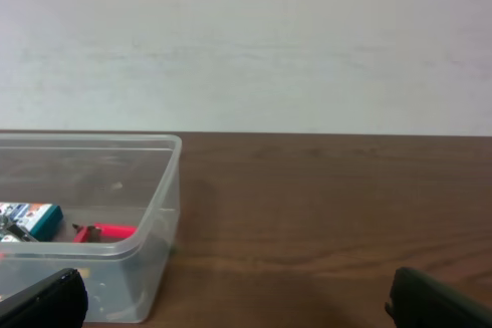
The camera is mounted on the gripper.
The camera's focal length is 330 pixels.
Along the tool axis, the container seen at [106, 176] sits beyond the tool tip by 30 cm.
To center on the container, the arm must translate left.
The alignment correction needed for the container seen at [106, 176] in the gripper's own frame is 16 cm left and 10 cm down.
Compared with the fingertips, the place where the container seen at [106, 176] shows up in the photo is higher.
